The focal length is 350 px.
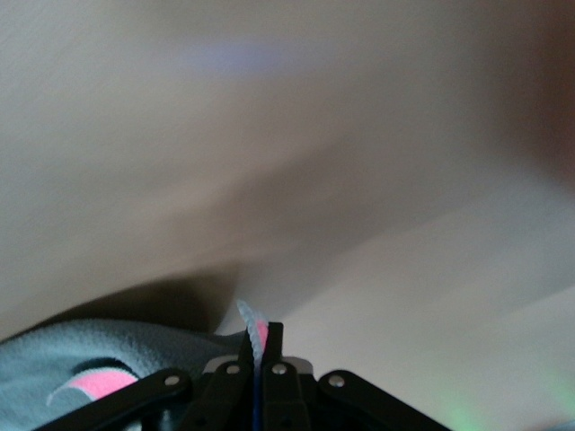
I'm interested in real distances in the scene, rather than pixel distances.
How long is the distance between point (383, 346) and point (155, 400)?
0.668 ft

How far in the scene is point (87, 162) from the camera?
151 mm

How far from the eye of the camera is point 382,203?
0.625ft

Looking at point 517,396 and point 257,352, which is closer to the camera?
point 257,352

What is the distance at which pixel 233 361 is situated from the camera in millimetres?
122

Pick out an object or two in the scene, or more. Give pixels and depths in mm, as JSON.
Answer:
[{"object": "cloth", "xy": [254, 326], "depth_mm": 150}]

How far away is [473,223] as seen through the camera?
211 millimetres

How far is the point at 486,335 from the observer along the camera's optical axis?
28.3 centimetres

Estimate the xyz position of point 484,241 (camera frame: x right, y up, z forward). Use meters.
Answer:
(0.125, -0.015, 0.221)

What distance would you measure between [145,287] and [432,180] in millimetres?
169

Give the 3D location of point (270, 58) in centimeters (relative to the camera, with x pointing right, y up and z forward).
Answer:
(-0.8, 6.4, 14.1)

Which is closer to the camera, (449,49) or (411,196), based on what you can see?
(449,49)

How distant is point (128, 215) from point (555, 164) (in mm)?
235

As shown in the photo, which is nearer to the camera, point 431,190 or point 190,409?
point 190,409

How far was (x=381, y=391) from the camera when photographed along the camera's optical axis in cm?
10.5

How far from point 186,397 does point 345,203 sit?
11.9 cm

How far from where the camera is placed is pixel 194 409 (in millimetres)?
91

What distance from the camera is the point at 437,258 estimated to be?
8.75 inches
